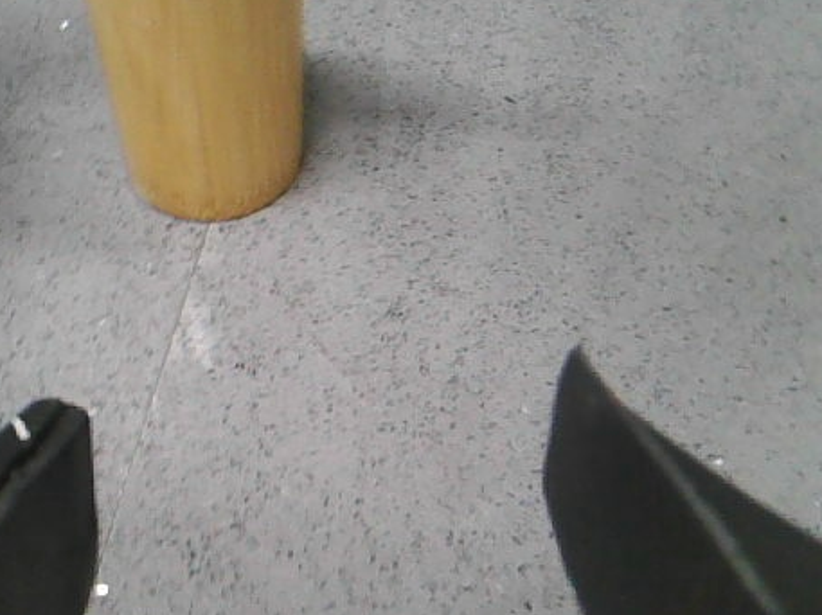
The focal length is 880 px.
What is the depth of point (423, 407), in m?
0.321
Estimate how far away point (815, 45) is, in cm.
44.0
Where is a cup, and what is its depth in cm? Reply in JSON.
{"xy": [198, 13], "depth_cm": 29.4}
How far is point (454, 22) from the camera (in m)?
0.460
